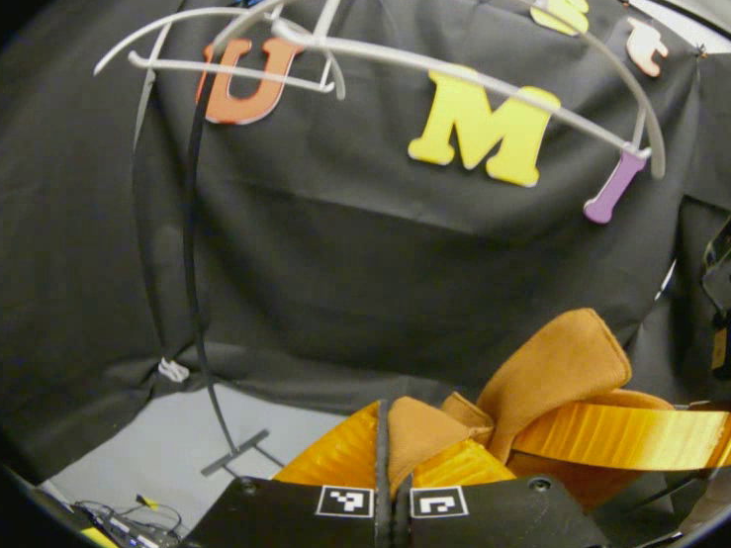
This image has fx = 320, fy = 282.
i need the depth for the spot at x=430, y=319
approximately 0.886 m
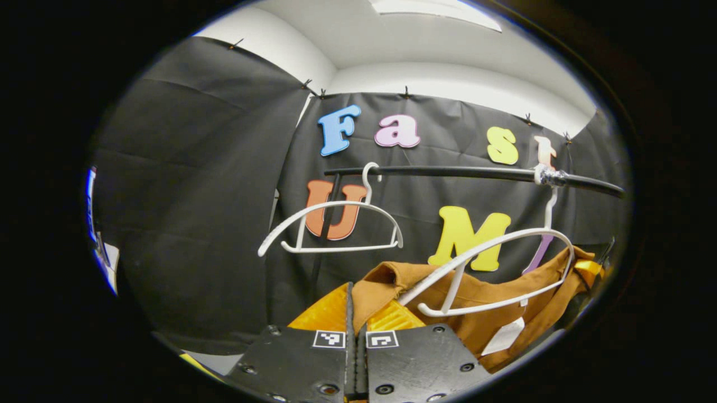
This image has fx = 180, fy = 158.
i need the depth for the rail seen at x=448, y=172
approximately 0.225 m
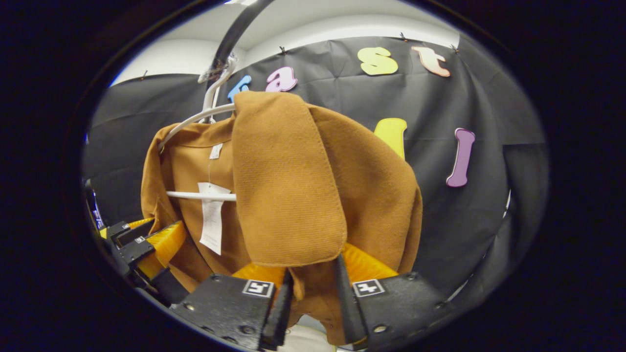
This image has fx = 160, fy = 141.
i need the depth for the white paper tag seen at x=212, y=220
approximately 0.141 m
